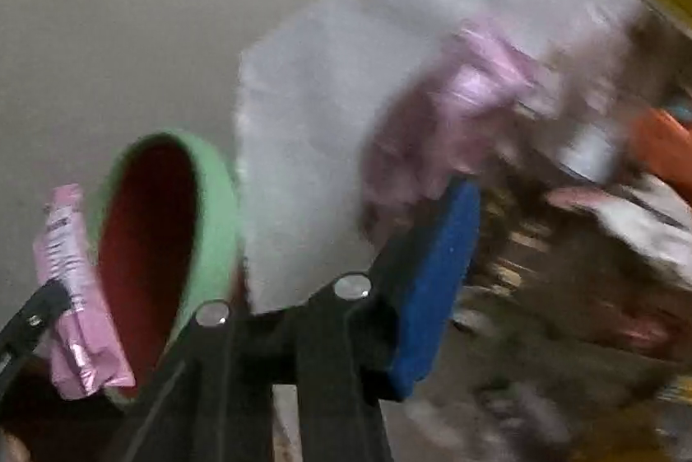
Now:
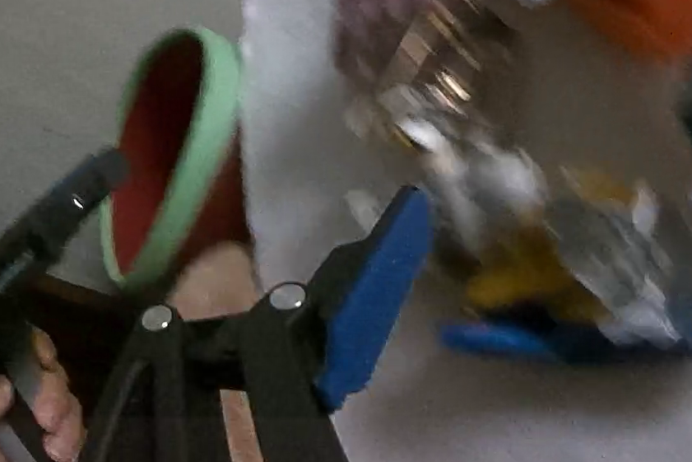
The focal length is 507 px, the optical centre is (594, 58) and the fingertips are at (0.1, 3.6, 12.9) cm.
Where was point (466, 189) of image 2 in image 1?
[532, 382]
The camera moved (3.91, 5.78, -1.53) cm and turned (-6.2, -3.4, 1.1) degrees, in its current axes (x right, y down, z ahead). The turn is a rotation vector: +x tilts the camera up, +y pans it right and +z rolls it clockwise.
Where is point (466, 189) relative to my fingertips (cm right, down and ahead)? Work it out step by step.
Same point in image 1: (532, 382)
Lens distortion: too large to triangulate
Estimated depth ≈ 18.3 cm
Right of the camera ≈ -4.8 cm
Down from the camera ≈ 4.9 cm
Offset = (right, down, depth) − fingertips = (-4.8, 4.9, 18.3) − (0.1, 3.6, 12.9) = (-4.9, 1.3, 5.4) cm
Would closing now pinch that exact spot? no
